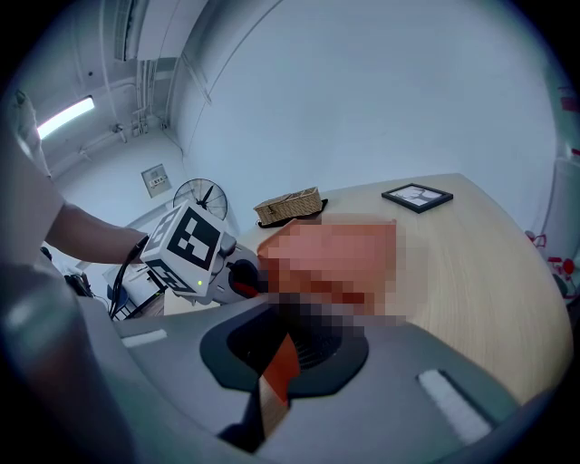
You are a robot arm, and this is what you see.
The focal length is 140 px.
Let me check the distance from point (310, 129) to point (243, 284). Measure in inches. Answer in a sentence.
Measured in 3D, the distance from point (310, 129) to point (243, 284) is 33.9 inches.
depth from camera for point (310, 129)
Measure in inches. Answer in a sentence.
The distance from the camera to point (310, 129) comes out to 27.8 inches.
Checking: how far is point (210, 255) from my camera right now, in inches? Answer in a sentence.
The depth of point (210, 255) is 5.5 inches.
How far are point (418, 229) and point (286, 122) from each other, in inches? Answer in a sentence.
The vector from point (418, 229) to point (286, 122) has a length of 36.2 inches.
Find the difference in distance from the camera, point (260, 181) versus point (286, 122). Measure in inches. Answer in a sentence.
Seen from the camera, point (260, 181) lies further off than point (286, 122) by about 18.1 inches.
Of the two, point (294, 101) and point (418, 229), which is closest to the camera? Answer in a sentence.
Between point (294, 101) and point (418, 229), the lens is nearest to point (418, 229).
